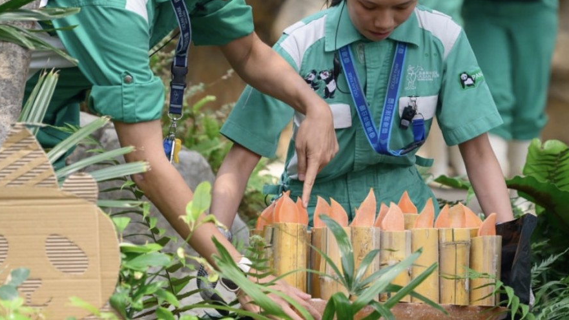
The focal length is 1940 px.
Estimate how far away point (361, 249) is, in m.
4.637
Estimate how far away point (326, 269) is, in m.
4.711
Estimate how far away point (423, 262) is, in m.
4.750
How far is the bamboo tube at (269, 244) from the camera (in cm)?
479.7
